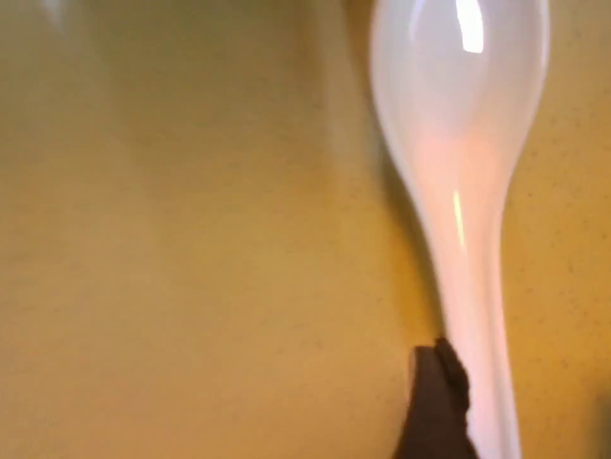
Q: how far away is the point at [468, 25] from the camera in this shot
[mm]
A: 132 millimetres.
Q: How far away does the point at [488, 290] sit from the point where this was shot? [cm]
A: 13.8 centimetres.
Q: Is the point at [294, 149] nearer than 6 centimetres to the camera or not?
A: No.
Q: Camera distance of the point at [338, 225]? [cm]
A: 13.7 centimetres.
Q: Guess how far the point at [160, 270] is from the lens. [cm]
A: 13.8 centimetres.
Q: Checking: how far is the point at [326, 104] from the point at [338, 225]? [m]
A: 0.028 metres.
